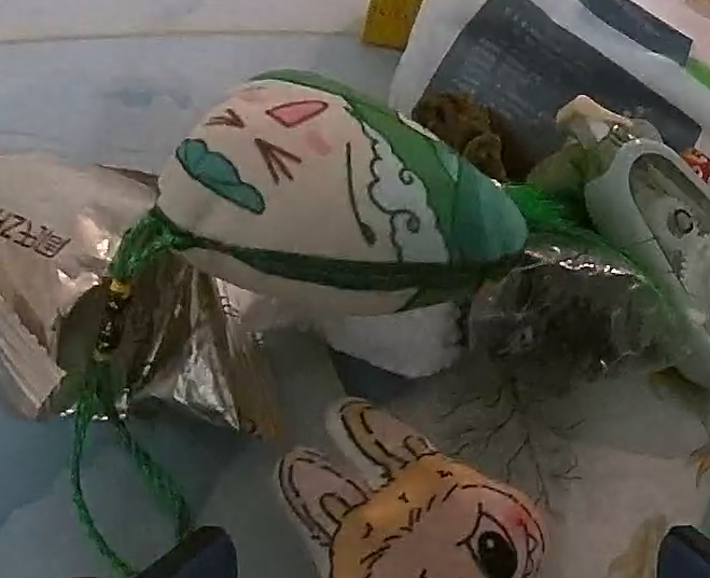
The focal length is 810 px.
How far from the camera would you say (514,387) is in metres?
0.215

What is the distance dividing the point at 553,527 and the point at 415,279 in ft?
0.256

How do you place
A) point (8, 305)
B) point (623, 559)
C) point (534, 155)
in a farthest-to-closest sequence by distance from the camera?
point (534, 155)
point (623, 559)
point (8, 305)

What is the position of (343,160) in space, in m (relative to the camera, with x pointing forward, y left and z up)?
(0.154, 0.003, 0.025)

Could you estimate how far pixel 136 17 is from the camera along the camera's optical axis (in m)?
0.310

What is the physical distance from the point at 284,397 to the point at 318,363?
14 mm

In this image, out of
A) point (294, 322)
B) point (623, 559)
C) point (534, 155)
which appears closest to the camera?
point (623, 559)

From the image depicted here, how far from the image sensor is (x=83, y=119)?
0.264m

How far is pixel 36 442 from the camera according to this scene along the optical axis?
0.183 metres

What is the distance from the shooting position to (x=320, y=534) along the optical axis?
15.1 centimetres

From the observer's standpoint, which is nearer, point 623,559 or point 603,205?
point 623,559

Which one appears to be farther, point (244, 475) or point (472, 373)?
point (472, 373)

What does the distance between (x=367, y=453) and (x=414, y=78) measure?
6.11 inches

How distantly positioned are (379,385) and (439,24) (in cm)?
12.9

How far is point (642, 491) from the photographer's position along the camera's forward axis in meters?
0.199

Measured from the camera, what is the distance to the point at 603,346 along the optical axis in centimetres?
19.2

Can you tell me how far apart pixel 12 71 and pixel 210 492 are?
0.610ft

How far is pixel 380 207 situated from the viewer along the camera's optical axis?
152 mm

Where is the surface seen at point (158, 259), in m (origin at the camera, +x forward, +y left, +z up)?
(0.160, 0.040, 0.006)

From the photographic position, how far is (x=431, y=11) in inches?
10.40

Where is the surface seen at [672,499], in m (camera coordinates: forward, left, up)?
(0.198, -0.084, -0.056)

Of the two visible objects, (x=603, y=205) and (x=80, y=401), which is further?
(x=603, y=205)

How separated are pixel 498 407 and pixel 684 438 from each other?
56 millimetres
